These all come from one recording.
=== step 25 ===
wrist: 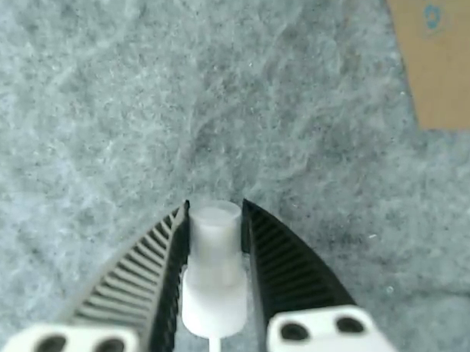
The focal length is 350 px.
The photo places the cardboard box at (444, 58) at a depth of 11 centimeters.
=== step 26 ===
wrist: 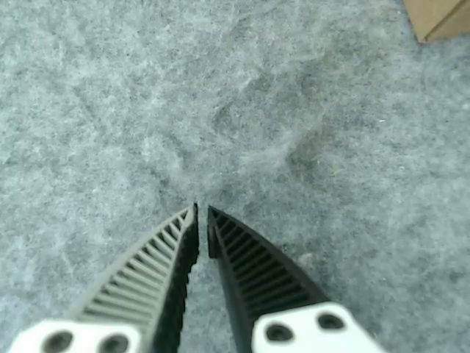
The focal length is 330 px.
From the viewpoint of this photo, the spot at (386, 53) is 16 centimeters away.
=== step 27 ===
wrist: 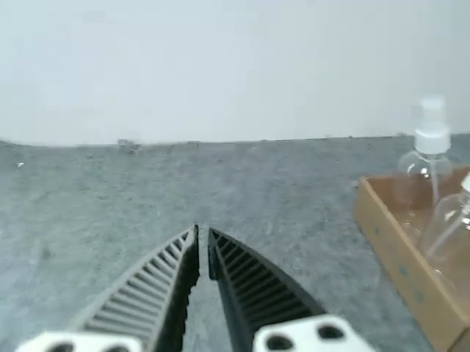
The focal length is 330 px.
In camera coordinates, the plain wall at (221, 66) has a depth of 46 centimeters.
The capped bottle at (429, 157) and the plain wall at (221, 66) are 29 centimeters apart.
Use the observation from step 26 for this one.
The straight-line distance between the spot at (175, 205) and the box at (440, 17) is 14 centimeters.
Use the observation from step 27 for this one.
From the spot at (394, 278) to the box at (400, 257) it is 2 centimeters.
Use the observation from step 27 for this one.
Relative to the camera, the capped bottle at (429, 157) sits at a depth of 27 centimeters.
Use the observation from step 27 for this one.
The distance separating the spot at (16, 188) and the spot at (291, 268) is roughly 37 centimeters.
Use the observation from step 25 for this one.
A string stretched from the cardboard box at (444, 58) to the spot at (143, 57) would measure 11 centimeters.
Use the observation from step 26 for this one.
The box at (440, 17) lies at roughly 15 centimeters from the camera.
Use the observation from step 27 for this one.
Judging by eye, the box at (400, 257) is 28 centimeters from the camera.
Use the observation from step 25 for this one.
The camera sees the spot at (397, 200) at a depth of 14 centimeters.
